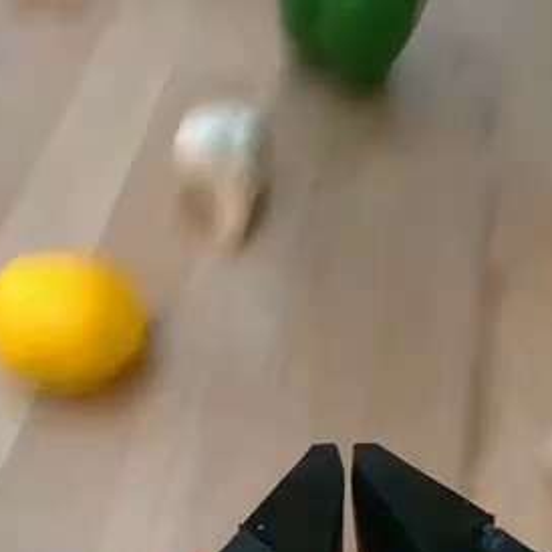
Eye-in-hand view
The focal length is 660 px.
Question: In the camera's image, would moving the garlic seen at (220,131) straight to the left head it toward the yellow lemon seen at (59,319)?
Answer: yes

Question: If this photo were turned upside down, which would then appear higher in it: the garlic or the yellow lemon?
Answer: the yellow lemon

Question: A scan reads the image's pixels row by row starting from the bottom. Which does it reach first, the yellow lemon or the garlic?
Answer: the yellow lemon

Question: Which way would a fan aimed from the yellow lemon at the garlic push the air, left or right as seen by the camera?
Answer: right

